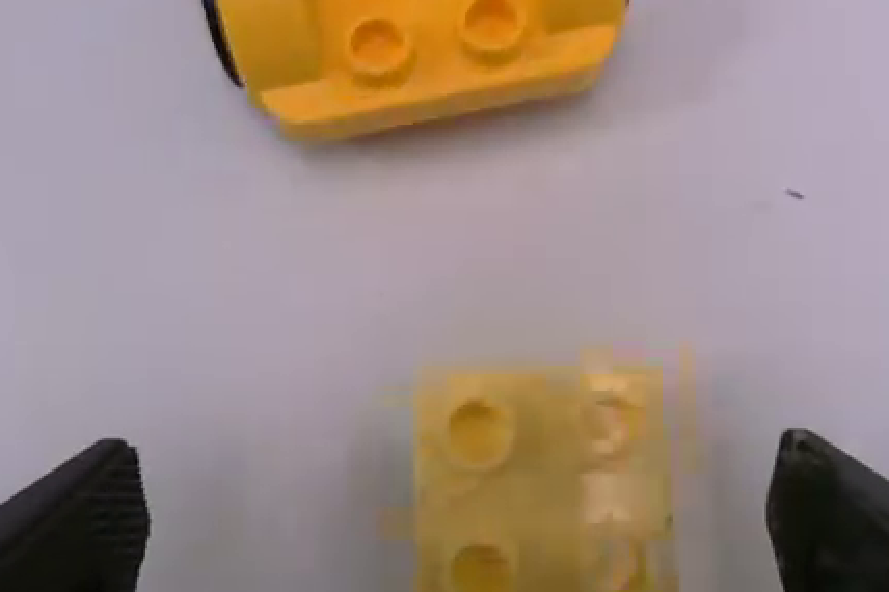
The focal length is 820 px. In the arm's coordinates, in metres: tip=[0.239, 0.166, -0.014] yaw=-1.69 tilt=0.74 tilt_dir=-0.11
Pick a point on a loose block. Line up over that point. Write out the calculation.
Loose block: pixel (547, 520)
Spot straight below the gripper: (455, 481)
Gap right in the picture ≈ 0.011 m
Gap up in the picture ≈ -0.005 m
Picture right, in the arm's axes = (cos(yaw), sin(yaw)) = (cos(-1.69), sin(-1.69)) = (-0.119, -0.993)
Picture up, in the arm's axes = (-sin(yaw), cos(yaw)) = (0.993, -0.119)
Move = gap right × picture right + gap up × picture up = 0.011 × (-0.119, -0.993) + (-0.005) × (0.993, -0.119) = (-0.006, -0.010) m
Goal = tip + move = (0.239, 0.166) + (-0.006, -0.010) = (0.233, 0.156) m
Length of the move = √((-0.006)² + (-0.010)²) = 0.012 m
Lined up before moving (within 0.02 m)? 0.012 < 0.02, so yes
